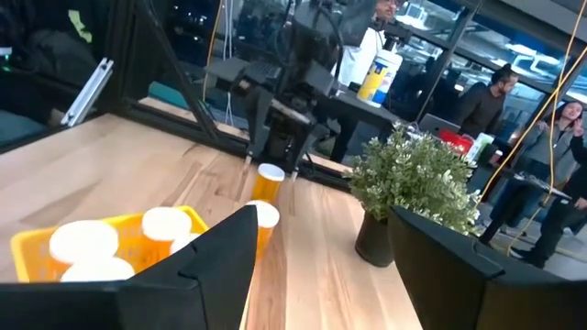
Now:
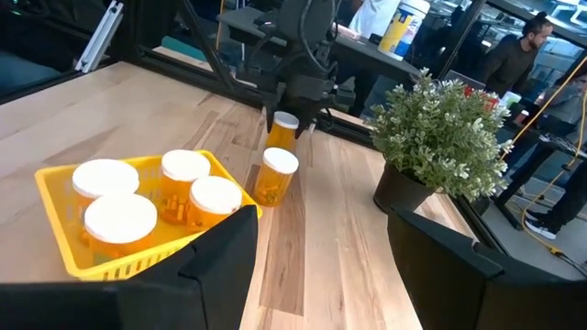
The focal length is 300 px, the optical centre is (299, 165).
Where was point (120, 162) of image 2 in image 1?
[100, 222]
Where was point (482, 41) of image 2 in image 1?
[455, 86]
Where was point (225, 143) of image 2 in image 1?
[208, 195]
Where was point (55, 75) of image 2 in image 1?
[40, 129]
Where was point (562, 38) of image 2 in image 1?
[526, 85]
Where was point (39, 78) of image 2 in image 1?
[24, 133]
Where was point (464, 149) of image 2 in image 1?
[437, 199]
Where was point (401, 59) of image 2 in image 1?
[379, 106]
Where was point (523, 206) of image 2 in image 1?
[507, 243]
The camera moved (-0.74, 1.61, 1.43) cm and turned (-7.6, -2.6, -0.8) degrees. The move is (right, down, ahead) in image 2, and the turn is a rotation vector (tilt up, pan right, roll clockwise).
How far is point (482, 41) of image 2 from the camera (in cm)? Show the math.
Same point in image 1: (455, 86)
Lens distortion: small
Without the rotation = (455, 86) rotated by (7.6, 2.6, 0.8) degrees = (482, 41)
Disparity in x = 482 - 482 = 0 px, too small to triangulate
Depth ~ 305.2 cm
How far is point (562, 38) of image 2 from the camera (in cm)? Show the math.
Same point in image 1: (526, 85)
Lens distortion: small
Without the rotation = (526, 85) rotated by (7.6, 2.6, 0.8) degrees = (561, 40)
Disparity in y = 40 - 38 = 2 px, too small to triangulate
Depth ~ 295.1 cm
